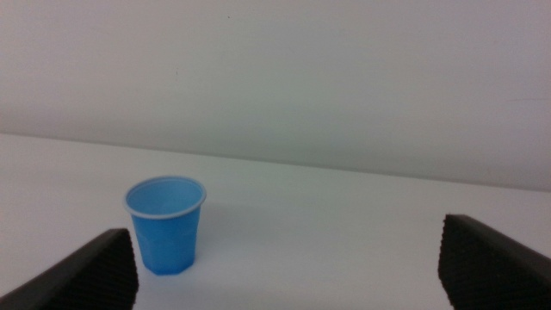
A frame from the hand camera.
Question: How far is the cup laterally from where the fingertips are?
Answer: 11.5 cm to the left

Question: Would the hand remain short of the cup following a 10 cm forward move along its axis? Answer yes or no.
Answer: Yes

